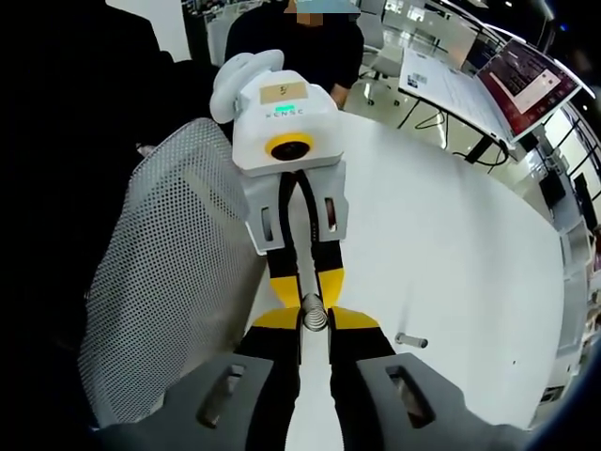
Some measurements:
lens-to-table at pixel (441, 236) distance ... 0.281 m
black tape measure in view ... no
